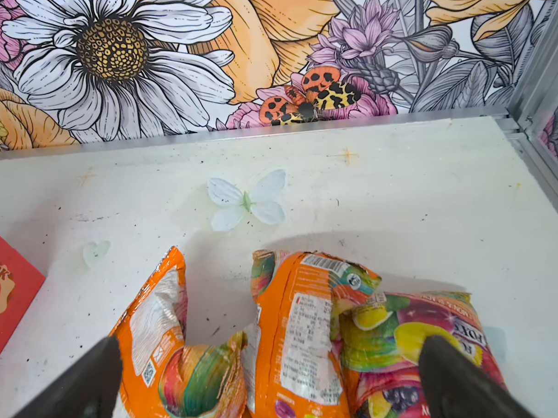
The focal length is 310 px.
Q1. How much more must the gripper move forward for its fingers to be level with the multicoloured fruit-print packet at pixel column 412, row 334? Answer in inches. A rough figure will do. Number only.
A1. 4

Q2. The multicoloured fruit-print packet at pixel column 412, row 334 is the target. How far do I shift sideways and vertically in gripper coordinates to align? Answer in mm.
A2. right: 105, then down: 110

